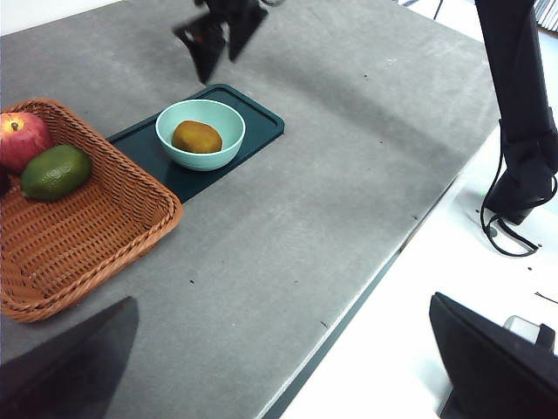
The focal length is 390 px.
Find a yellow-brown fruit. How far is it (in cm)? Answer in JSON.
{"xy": [196, 136], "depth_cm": 54.6}
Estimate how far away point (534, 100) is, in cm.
45.3
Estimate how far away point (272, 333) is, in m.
0.429
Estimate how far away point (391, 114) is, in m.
0.717
